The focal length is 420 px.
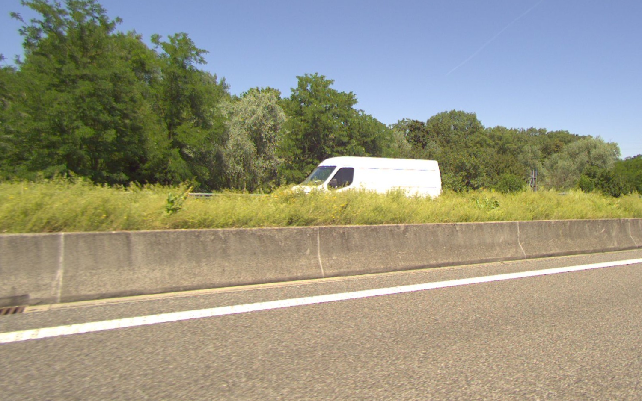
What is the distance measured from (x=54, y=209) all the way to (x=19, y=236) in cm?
58

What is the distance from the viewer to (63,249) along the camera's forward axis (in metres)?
5.68

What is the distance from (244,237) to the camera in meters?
6.72

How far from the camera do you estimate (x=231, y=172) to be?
126 ft

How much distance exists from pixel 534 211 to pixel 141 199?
9.01 metres

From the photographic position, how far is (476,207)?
32.6ft

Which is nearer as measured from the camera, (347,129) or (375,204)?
(375,204)

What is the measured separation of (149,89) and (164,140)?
3.60 meters

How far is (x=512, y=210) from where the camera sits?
10.4 metres

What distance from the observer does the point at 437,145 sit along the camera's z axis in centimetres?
7413

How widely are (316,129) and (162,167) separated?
1421 centimetres

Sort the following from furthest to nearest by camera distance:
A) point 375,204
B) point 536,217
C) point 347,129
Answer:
point 347,129, point 536,217, point 375,204

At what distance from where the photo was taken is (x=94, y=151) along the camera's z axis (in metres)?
26.6

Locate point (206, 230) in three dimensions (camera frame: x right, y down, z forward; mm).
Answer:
(-1686, 421, 6469)

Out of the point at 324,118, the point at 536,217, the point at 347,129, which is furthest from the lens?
the point at 347,129

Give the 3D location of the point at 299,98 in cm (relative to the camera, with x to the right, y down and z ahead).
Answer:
(-176, -823, 3526)

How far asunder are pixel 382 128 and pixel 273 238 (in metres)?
29.6

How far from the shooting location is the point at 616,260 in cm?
881

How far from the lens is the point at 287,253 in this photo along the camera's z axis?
23.1 feet

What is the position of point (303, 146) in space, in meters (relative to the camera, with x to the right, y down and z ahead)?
(-1.43, -4.36, 35.67)

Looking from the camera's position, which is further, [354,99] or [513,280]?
[354,99]

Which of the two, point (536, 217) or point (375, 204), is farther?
point (536, 217)

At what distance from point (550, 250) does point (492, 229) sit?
1847 millimetres
